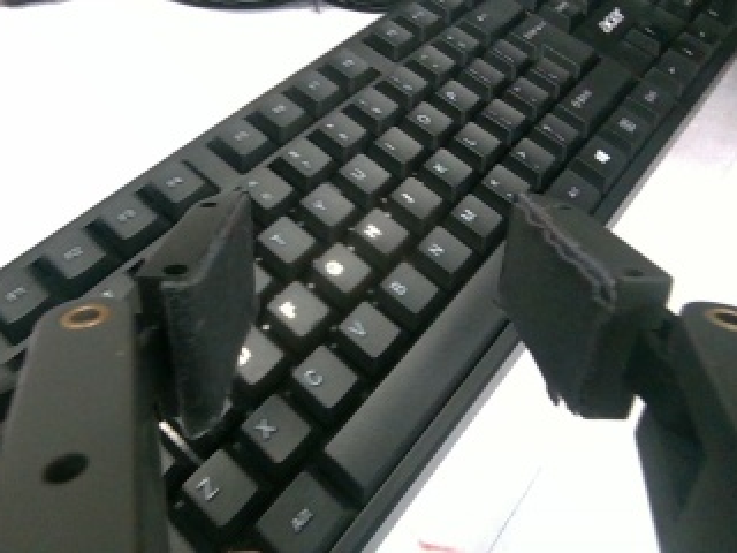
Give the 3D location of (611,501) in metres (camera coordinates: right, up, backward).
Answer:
(0.070, -0.065, -0.147)

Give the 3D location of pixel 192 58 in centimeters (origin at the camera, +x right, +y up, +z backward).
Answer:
(-8.0, 9.8, -22.1)

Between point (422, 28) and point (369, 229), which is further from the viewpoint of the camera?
point (422, 28)

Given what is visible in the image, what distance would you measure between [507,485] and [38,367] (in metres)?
0.127

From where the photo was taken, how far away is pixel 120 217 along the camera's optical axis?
0.150m

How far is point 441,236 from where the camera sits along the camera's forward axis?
0.533ft

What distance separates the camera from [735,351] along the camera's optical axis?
68 millimetres

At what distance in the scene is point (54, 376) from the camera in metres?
0.062

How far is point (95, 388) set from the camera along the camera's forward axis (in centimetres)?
6.0

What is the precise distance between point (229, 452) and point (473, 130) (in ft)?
0.454

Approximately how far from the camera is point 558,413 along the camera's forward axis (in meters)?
0.159

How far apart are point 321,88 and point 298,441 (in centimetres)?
12.8

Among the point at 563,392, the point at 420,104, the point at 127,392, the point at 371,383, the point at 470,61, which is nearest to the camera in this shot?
the point at 127,392

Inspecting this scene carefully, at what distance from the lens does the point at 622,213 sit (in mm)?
205

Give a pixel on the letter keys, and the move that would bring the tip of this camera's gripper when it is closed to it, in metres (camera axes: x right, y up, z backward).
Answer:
(365, 231), offset (-0.001, 0.010, -0.051)

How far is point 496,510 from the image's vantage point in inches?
5.59

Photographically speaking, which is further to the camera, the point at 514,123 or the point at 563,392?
the point at 514,123

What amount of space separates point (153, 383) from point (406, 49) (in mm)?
180
